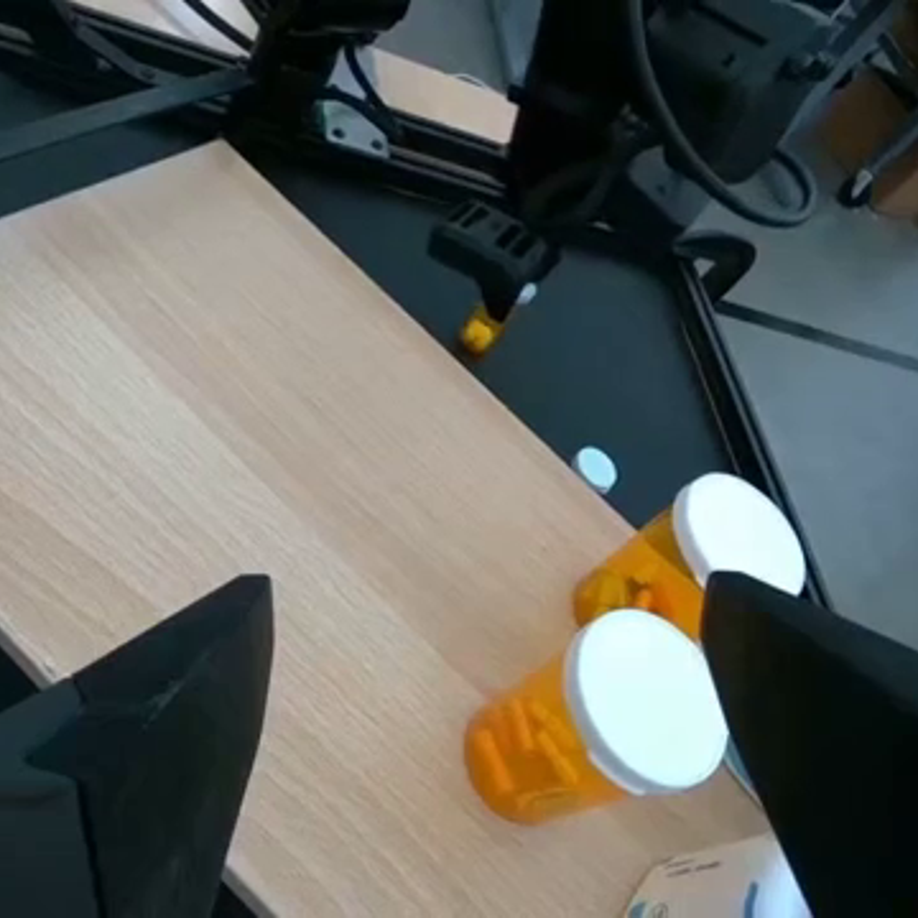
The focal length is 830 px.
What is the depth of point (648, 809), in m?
0.263
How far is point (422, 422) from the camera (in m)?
0.310
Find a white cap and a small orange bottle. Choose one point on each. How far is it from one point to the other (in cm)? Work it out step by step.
White cap: at (643, 705), depth: about 19.9 cm
Small orange bottle: at (603, 735), depth: about 19.0 cm
Gap across the image: about 1.3 cm
Depth gap = 19.9 - 19.0 = 0.9 cm
Distance = sqrt(gap across the image^2 + depth gap^2) = sqrt(1.3^2 + 0.9^2) = 1.6 cm
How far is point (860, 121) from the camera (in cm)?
325.9
